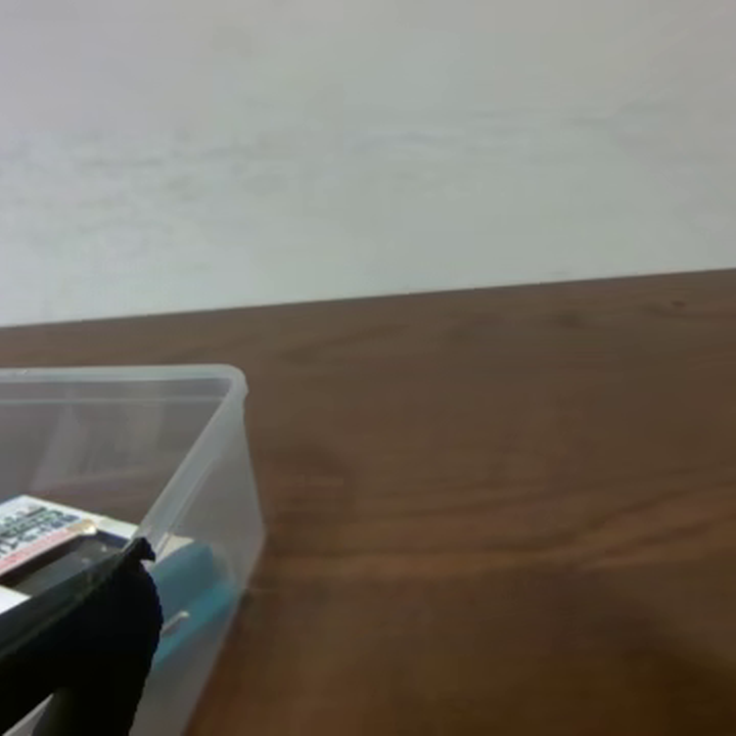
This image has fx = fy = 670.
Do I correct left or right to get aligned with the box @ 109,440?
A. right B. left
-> B. left
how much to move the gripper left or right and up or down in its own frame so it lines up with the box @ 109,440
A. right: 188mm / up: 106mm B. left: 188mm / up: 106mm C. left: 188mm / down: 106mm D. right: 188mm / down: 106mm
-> C. left: 188mm / down: 106mm
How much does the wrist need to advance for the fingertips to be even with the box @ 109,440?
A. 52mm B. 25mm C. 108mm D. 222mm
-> D. 222mm
